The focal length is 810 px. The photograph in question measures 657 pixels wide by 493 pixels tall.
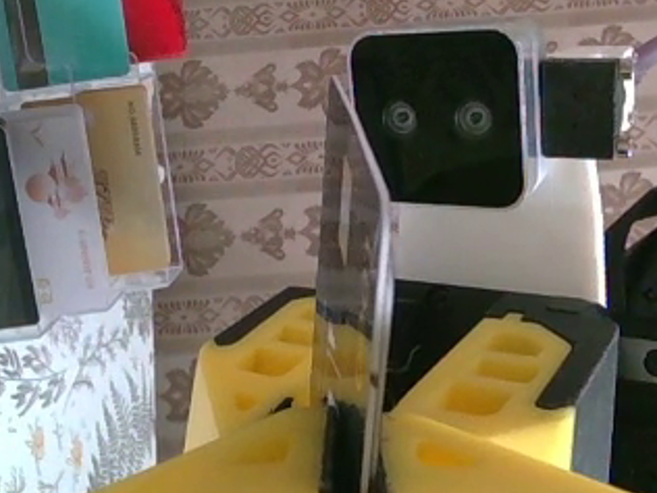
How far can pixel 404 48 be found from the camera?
0.180m

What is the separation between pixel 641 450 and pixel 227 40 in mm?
668

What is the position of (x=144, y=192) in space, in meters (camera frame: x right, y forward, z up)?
(-0.083, 0.368, 0.025)

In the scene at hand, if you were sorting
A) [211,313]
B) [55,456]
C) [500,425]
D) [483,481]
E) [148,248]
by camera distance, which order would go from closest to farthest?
[483,481] → [500,425] → [148,248] → [55,456] → [211,313]

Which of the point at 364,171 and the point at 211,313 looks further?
the point at 211,313

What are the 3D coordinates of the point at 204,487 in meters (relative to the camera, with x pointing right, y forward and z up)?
(-0.011, 0.074, -0.021)

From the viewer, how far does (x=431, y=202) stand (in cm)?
19.1

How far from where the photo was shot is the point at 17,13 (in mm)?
329

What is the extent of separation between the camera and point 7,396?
43.2cm

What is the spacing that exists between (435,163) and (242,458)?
0.388 ft

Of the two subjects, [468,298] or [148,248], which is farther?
[148,248]

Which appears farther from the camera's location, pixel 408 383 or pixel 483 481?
pixel 408 383

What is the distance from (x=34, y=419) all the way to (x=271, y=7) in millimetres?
465

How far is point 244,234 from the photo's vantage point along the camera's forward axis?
757 mm

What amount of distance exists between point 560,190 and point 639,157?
1.964ft

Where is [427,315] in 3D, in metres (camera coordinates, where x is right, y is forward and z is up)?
(0.023, 0.187, -0.015)

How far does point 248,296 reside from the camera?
75.5cm

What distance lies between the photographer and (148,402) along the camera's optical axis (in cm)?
66.7

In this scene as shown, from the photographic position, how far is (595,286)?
19.4cm

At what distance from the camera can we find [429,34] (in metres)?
0.176

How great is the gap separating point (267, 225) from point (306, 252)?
45mm

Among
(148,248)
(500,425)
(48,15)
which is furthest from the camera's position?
(148,248)

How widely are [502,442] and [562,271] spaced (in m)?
0.085
